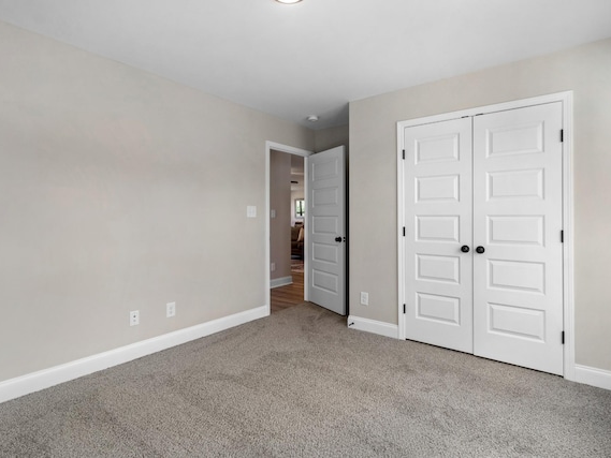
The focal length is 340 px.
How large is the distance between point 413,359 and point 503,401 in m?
0.73

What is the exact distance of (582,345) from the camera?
2.37m

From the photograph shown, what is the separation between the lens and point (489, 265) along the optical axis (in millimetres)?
2744

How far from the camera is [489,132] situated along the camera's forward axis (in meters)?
2.72

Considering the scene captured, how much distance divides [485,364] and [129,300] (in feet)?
9.50

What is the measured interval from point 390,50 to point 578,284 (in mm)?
2160

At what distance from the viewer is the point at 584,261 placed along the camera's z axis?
2355 millimetres

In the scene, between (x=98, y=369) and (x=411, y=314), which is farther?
(x=411, y=314)

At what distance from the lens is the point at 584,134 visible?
2.34 metres

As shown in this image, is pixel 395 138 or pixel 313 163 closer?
pixel 395 138

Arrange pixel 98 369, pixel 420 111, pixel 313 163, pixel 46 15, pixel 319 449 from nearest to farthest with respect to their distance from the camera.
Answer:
1. pixel 319 449
2. pixel 46 15
3. pixel 98 369
4. pixel 420 111
5. pixel 313 163

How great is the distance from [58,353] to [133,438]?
1.04m

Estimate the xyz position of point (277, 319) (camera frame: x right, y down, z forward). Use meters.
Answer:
(-0.32, 1.03, 3.88)

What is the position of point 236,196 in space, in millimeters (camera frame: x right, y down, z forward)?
(-736, -346, 3661)

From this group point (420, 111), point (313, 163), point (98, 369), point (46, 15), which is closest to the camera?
point (46, 15)

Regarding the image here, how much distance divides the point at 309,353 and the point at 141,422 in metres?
1.37

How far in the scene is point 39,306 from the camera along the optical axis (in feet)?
7.55

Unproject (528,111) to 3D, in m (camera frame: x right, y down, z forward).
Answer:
(1.71, -0.90, 2.55)

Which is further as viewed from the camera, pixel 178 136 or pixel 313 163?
pixel 313 163

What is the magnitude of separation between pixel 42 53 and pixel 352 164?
103 inches

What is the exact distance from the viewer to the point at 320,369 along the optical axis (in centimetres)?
257

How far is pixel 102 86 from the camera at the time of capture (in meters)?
2.61

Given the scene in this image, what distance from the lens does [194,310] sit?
3.27 meters
